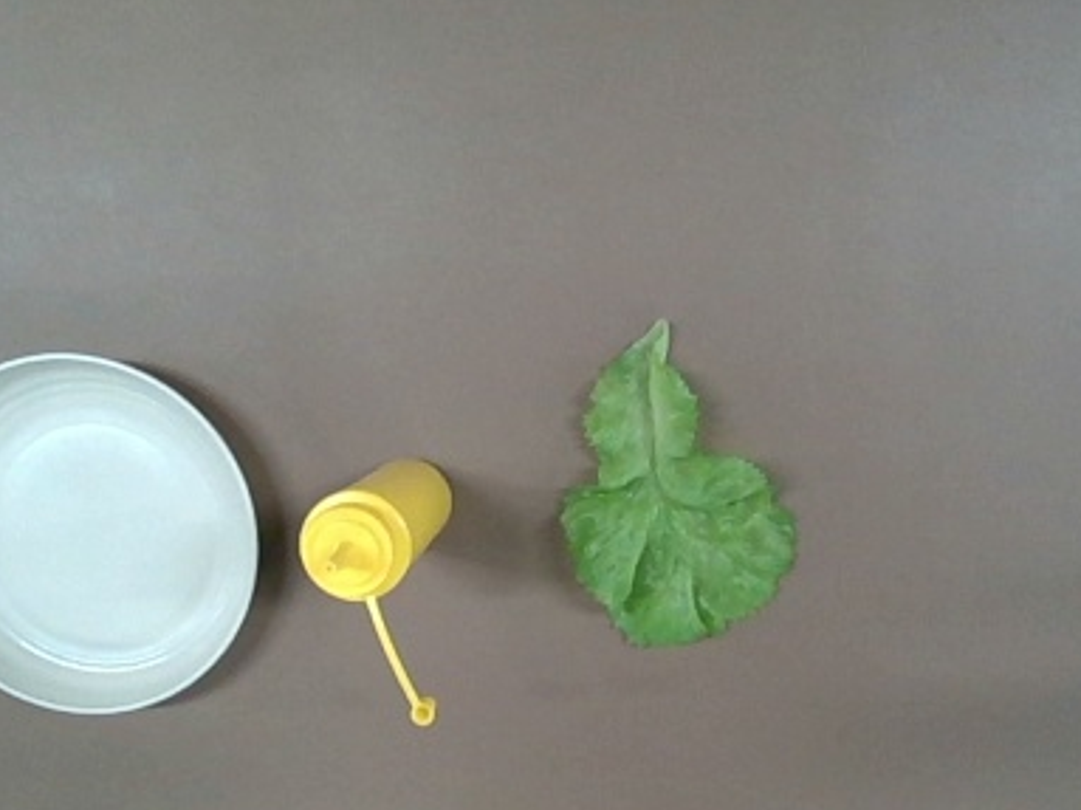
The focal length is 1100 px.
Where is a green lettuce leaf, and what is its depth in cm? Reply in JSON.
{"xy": [670, 520], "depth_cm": 57.5}
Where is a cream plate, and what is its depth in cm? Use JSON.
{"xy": [80, 532], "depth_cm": 60.3}
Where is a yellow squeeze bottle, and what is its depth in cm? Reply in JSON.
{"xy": [379, 532], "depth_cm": 44.6}
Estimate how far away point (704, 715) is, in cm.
61.2
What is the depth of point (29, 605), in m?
0.611
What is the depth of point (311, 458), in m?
0.596
